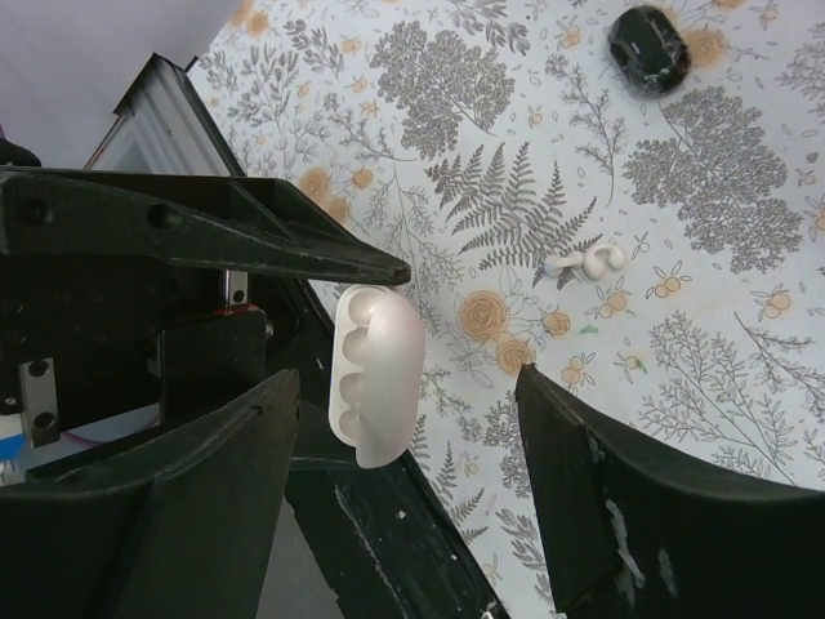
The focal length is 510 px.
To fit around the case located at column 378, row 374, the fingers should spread 3.2 cm.
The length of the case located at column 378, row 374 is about 6.8 cm.
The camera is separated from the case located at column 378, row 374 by 17.4 cm.
